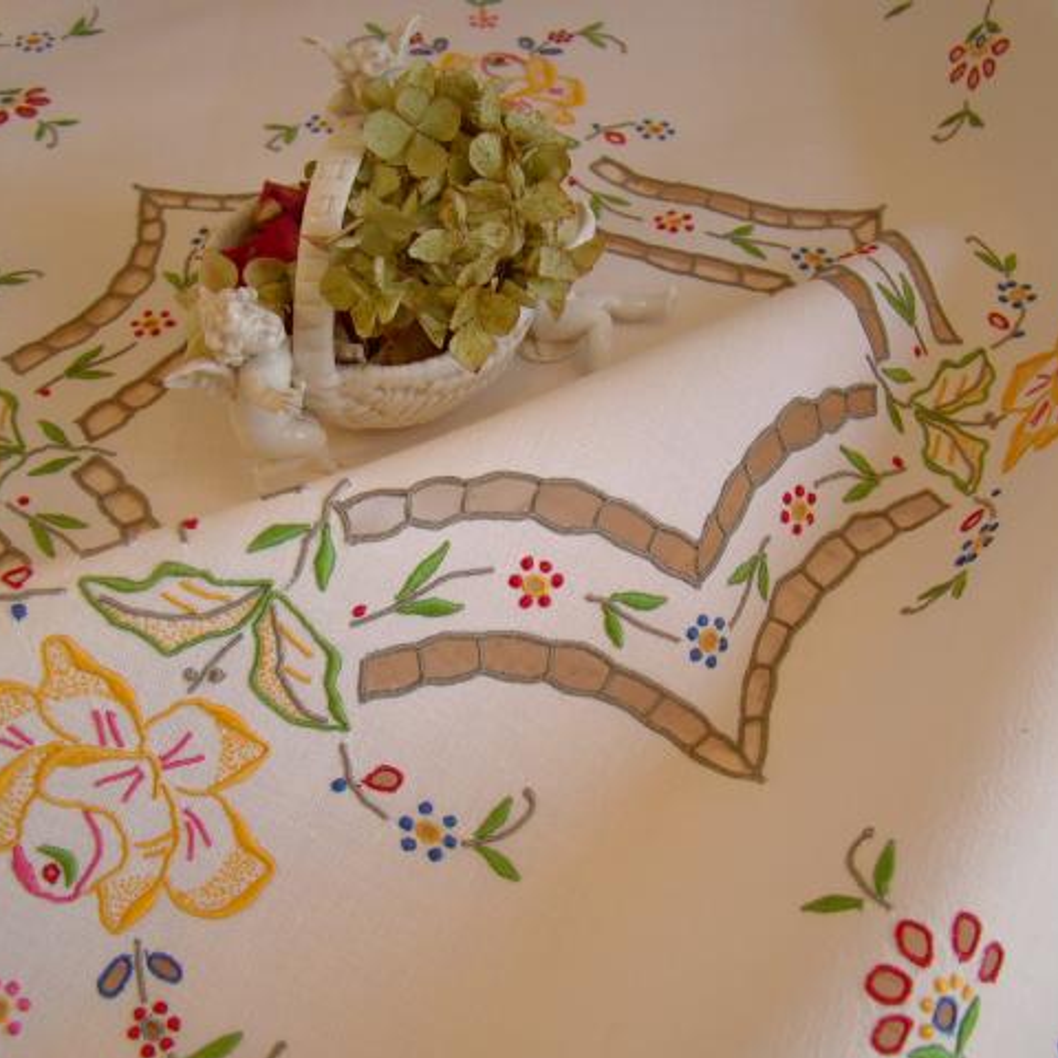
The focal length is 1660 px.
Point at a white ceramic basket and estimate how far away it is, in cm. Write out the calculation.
Pixel: (318, 320)
Edge pixels: (305, 201), (419, 424)
Span in the image = √((419 - 305)² + (424 - 201)²) = 250 px
Real span ≈ 8.7 cm
Depth = focal length · real span / span in the image = 1660 · 8.7 / 250 = 57.8 cm
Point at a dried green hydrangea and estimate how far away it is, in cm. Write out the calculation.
Pixel: (452, 217)
Edge pixels: (441, 349), (463, 71)
Span in the image = √((463 - 441)² + (349 - 71)²) = 279 px
Real span ≈ 9.3 cm
Depth = focal length · real span / span in the image = 1660 · 9.3 / 279 = 55.3 cm
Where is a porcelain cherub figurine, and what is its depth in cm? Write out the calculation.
Pixel: (256, 386)
Edge pixels: (206, 287), (300, 481)
Span in the image = √((300 - 206)² + (481 - 287)²) = 216 px
Real span ≈ 7.3 cm
Depth = focal length · real span / span in the image = 1660 · 7.3 / 216 = 56.1 cm
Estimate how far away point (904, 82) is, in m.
0.750
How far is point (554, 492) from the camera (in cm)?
56.6
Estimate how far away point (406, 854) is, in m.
0.531
